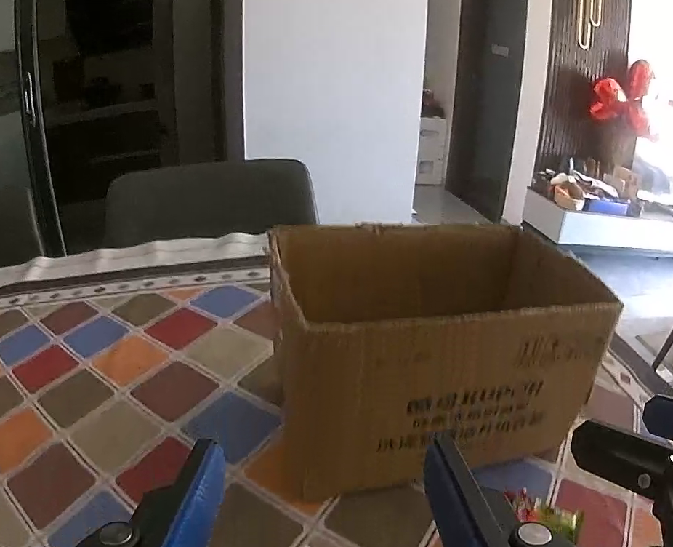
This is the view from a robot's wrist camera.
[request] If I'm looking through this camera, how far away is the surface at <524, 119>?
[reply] 2.54 m
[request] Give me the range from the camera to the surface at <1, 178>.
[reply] 1.32 m
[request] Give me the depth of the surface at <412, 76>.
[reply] 1.42 m
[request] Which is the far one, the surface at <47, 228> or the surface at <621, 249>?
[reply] the surface at <621, 249>
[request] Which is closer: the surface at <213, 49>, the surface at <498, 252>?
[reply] the surface at <498, 252>
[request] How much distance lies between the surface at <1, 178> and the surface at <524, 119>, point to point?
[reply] 2.78 m
